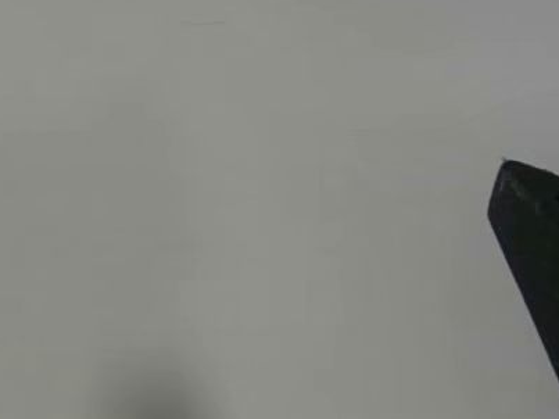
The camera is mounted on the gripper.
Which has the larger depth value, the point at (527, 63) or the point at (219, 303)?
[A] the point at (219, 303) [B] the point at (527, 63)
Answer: B
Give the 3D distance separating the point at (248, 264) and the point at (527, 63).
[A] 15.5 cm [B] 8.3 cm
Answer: A
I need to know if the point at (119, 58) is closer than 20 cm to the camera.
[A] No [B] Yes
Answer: A
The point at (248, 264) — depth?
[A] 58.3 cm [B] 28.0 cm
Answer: B
